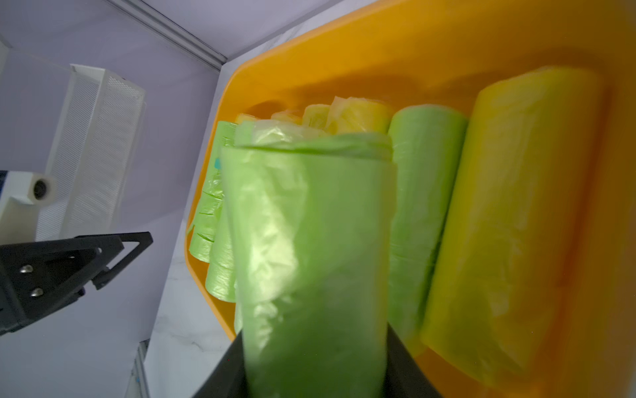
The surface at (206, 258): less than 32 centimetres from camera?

yes

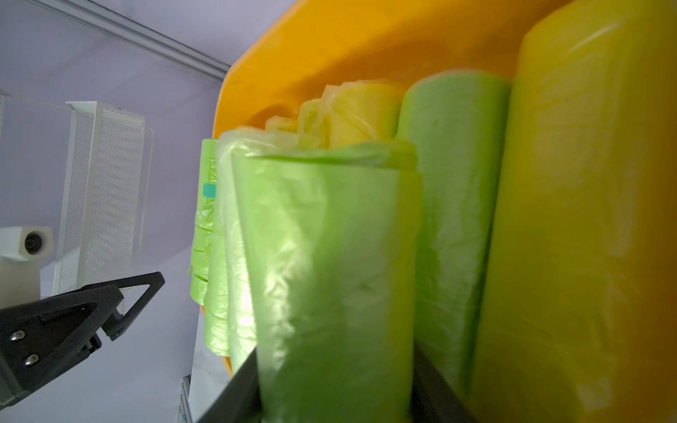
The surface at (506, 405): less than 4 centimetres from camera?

no

